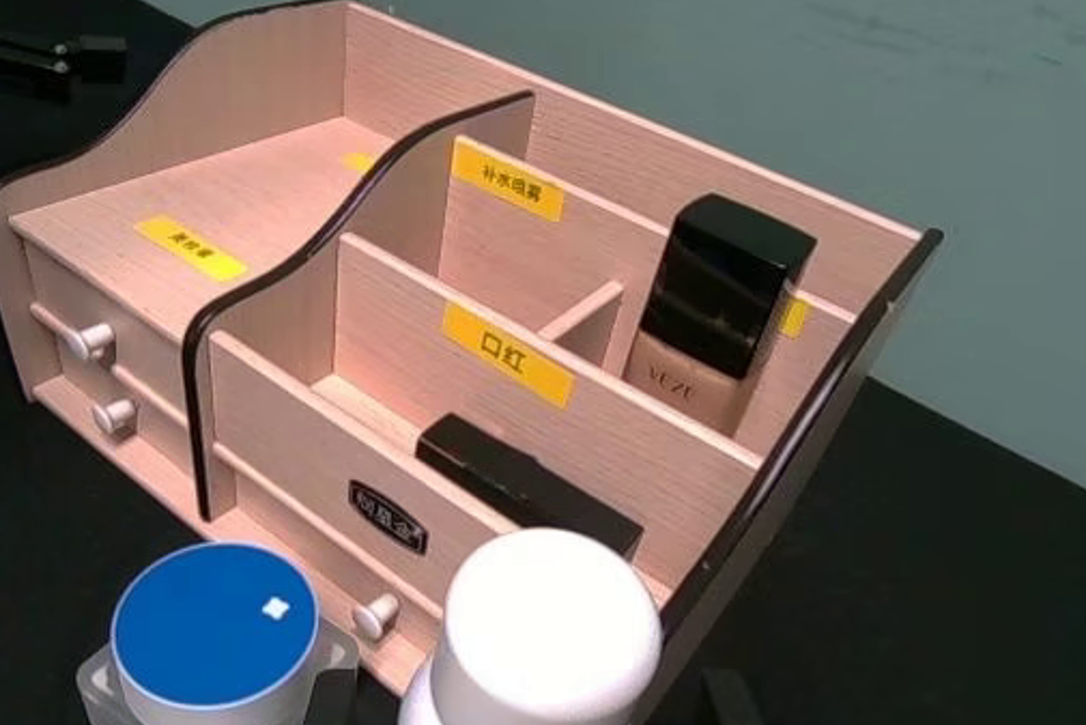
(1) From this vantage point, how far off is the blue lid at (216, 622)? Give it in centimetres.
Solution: 22.6 cm
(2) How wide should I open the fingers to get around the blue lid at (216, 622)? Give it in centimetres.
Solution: 5.3 cm
